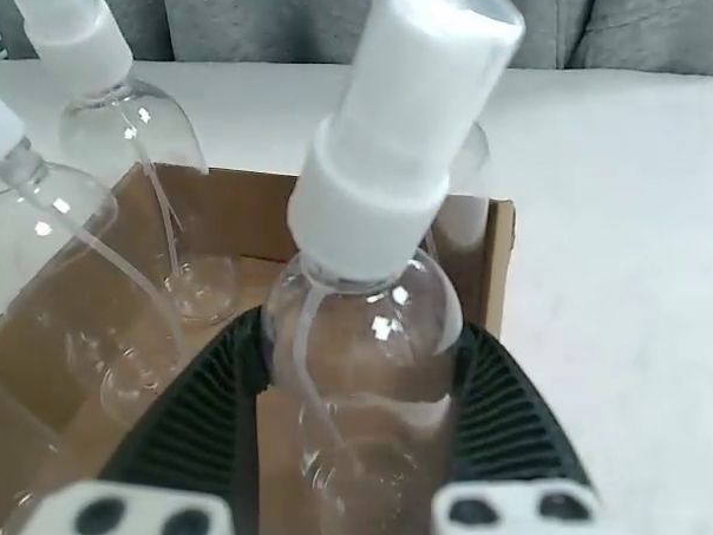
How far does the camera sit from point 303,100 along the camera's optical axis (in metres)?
0.37

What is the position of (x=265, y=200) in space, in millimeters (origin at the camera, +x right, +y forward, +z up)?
(-42, 246, 31)

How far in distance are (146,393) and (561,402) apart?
165 mm

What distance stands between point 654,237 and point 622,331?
0.216 ft

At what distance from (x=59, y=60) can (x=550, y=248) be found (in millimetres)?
211

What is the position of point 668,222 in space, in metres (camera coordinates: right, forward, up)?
(0.158, 0.267, 0.023)

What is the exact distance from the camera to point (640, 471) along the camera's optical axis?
18.2 cm

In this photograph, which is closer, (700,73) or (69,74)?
(69,74)

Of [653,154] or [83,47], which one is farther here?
[653,154]

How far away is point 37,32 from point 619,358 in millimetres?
227

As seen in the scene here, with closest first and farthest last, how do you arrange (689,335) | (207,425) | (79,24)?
1. (207,425)
2. (79,24)
3. (689,335)

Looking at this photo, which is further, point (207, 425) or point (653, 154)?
point (653, 154)

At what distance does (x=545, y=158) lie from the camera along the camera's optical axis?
307 millimetres

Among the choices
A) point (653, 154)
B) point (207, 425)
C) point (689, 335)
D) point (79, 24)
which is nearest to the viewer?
point (207, 425)

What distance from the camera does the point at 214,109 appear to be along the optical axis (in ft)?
1.21

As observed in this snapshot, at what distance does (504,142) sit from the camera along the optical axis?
12.64 inches

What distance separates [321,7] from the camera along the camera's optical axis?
1.197ft

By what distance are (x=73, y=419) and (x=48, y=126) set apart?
0.24 meters

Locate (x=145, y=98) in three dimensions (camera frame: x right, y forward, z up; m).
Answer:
(-0.070, 0.181, 0.056)

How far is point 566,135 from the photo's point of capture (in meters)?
0.32

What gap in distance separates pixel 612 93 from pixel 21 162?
341mm

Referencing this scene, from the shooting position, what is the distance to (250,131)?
34.7 centimetres

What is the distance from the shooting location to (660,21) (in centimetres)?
33.5
